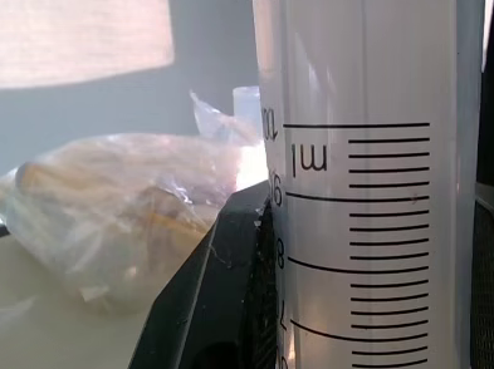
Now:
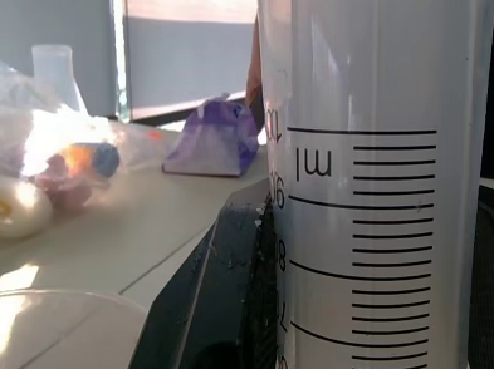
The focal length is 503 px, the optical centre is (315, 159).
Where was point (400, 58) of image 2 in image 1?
moved
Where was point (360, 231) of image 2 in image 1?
moved
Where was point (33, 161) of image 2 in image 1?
hidden
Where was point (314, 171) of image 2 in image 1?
moved
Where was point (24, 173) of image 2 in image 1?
hidden
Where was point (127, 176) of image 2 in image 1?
hidden
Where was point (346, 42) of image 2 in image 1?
moved
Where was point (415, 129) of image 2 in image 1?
moved
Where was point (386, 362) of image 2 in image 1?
moved
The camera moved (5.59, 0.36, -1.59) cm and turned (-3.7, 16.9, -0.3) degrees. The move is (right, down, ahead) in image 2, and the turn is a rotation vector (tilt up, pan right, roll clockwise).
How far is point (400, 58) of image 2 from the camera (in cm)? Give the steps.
In image 1: it moved, so can't triangulate
Estimated depth ≈ 7.0 cm
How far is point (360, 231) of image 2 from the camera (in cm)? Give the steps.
In image 1: it moved, so can't triangulate
Estimated depth ≈ 7.4 cm
